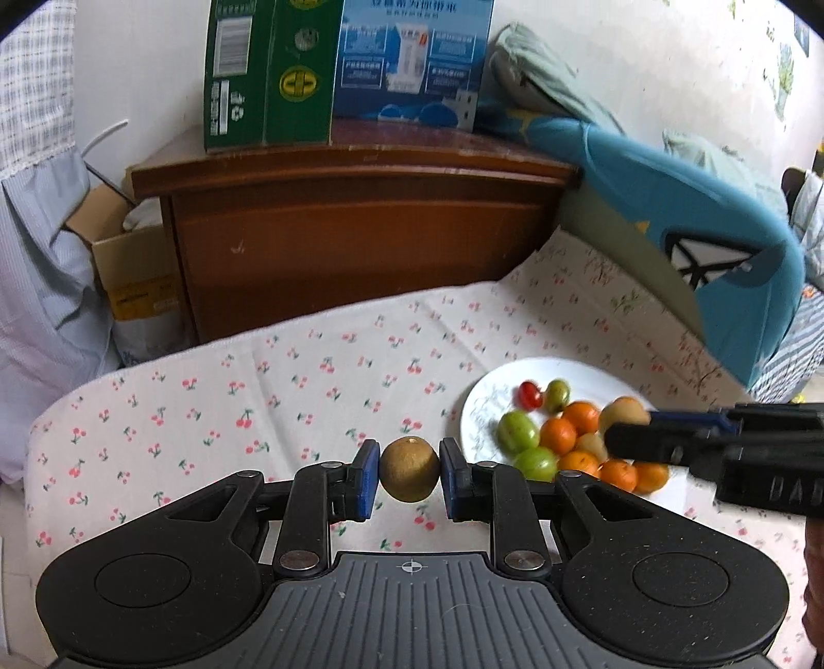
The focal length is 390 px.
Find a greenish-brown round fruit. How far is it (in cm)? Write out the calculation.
Position in the image: (410, 465)
Edge pixels: (409, 436), (409, 502)
Size in pixels = 502 − 436 = 66 px
Physical size ≈ 2.5 cm
Distance from the camera = focal length × physical size / size in pixels = 390 × 2.5 / 66 = 14.8 cm
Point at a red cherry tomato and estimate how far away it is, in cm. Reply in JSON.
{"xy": [530, 398], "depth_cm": 31.1}
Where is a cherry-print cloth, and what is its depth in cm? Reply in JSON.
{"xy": [276, 400], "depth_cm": 29.0}
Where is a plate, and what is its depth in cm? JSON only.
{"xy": [490, 398], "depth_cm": 31.1}
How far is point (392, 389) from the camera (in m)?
0.318
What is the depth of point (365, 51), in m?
0.444
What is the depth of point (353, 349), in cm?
34.7
